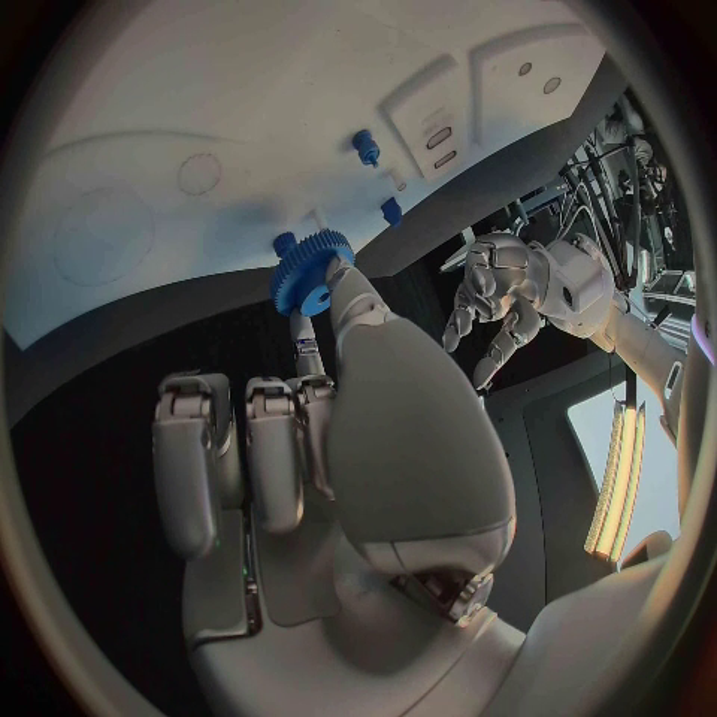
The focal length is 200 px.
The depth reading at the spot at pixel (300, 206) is one hundred forty-three millimetres.
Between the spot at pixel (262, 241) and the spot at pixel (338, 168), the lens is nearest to the spot at pixel (338, 168).
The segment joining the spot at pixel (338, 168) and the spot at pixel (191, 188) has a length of ninety-eight millimetres.
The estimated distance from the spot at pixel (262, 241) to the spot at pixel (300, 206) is forty-two millimetres.
